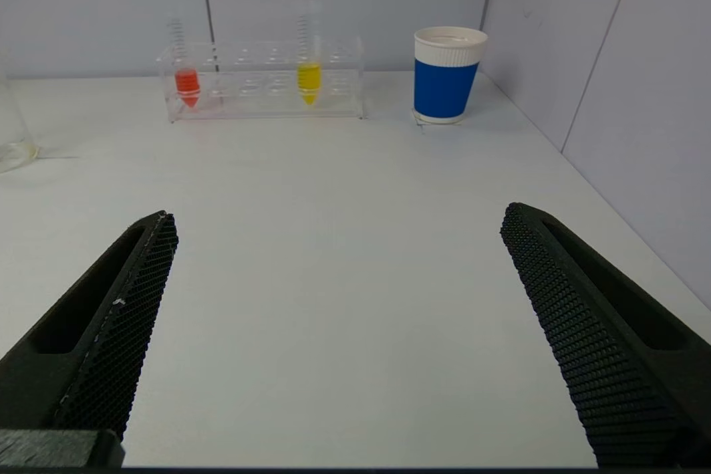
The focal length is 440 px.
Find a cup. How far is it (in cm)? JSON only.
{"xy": [450, 45], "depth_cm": 44.2}
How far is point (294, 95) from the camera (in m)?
0.54
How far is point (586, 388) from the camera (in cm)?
8.6
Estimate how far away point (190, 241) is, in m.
0.35
